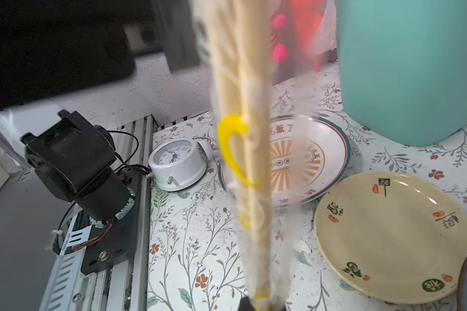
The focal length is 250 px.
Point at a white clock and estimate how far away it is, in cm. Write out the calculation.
Location: (180, 157)
Edges: (153, 174), (212, 150)
Size in pixels = sqrt((212 - 153)^2 + (174 - 150)^2) = 64 px
Physical size ≈ 10.2 cm
Depth = focal length * physical size / size in pixels = 250 * 10.2 / 64 = 39.8 cm
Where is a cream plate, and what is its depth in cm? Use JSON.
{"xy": [394, 231], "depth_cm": 27.9}
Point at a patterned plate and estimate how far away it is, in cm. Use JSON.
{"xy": [329, 148], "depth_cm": 38.8}
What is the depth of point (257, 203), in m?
0.07
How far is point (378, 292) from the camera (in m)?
0.23
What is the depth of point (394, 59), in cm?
30.3
